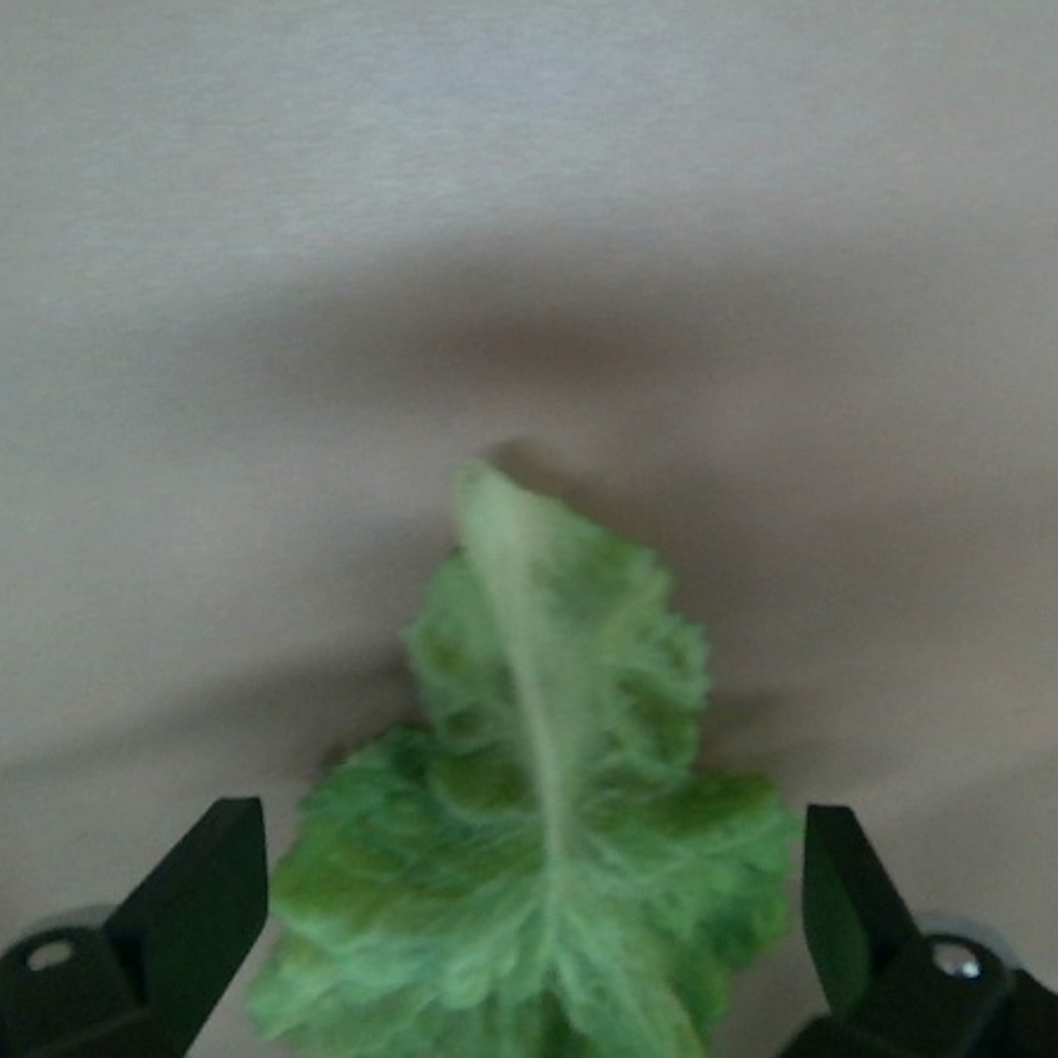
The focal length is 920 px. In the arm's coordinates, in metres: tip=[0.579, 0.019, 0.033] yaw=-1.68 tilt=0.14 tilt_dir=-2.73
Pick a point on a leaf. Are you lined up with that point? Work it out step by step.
Leaf: at (517, 879)
Where the gripper would land: (542, 765)
Error right in the picture ≈ -0.007 m
Error up in the picture ≈ -0.027 m
Picture right, in the arm's axes = (cos(yaw), sin(yaw)) = (cos(-1.68), sin(-1.68)) = (-0.109, -0.994)
Picture up, in the arm's axes = (-sin(yaw), cos(yaw)) = (0.994, -0.109)
Move = error right × picture right + error up × picture up = -0.007 × (-0.109, -0.994) + (-0.027) × (0.994, -0.109) = (-0.026, 0.010) m
Target = tip + move = (0.579, 0.019) + (-0.026, 0.010) = (0.553, 0.029) m
Length of the move = √((-0.026)² + 0.010²) = 0.028 m
Lined up (within 0.02 m)? 0.028 ≥ 0.02, so no
